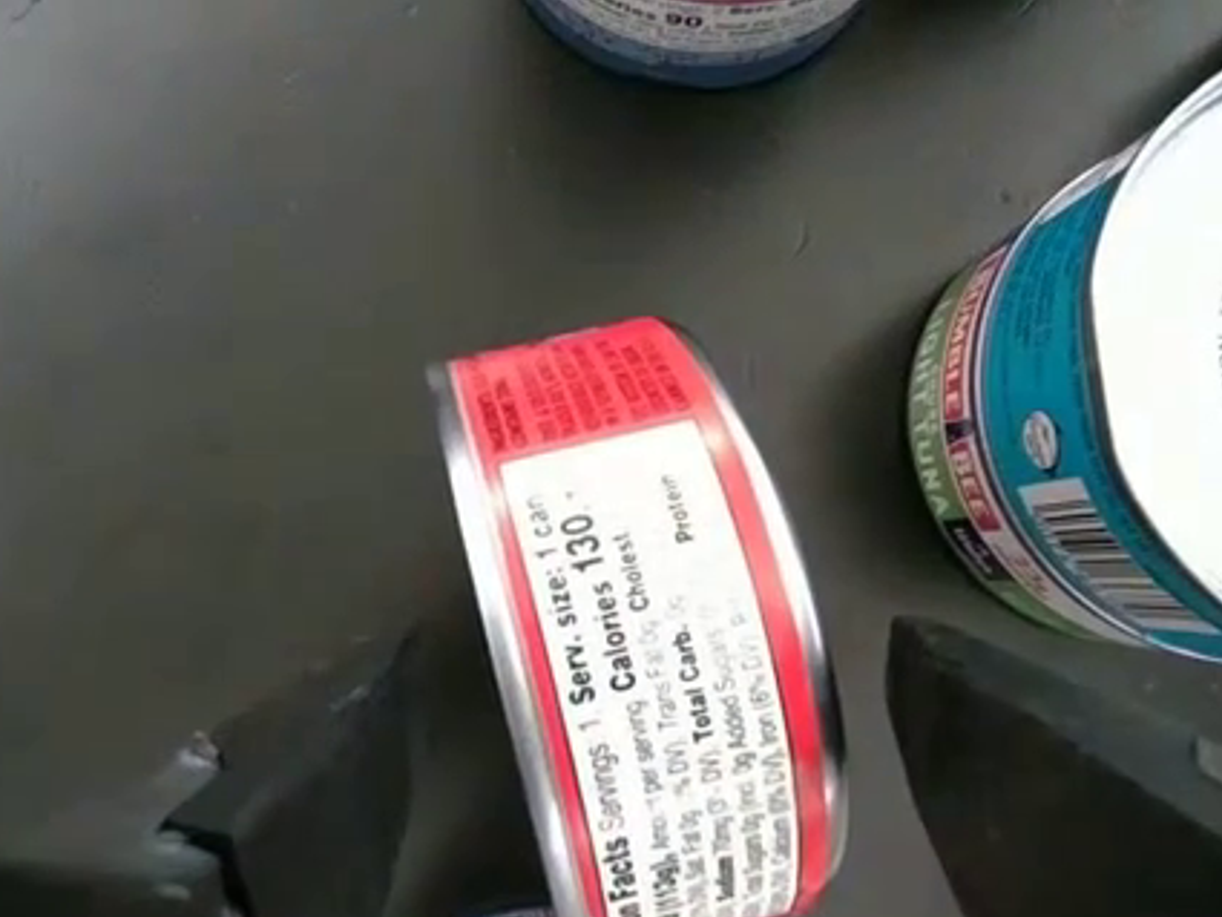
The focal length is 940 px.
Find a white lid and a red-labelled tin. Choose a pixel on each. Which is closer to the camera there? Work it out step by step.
White lid: at (1217, 369), depth ≈ 11.8 cm
Red-labelled tin: at (639, 656), depth ≈ 9.4 cm
Comparison: 9.4 < 11.8
Answer: red-labelled tin
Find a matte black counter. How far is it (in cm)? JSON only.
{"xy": [12, 337], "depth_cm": 18.3}
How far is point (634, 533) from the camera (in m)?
0.097
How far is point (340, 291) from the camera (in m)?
0.185
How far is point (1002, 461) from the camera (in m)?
0.145
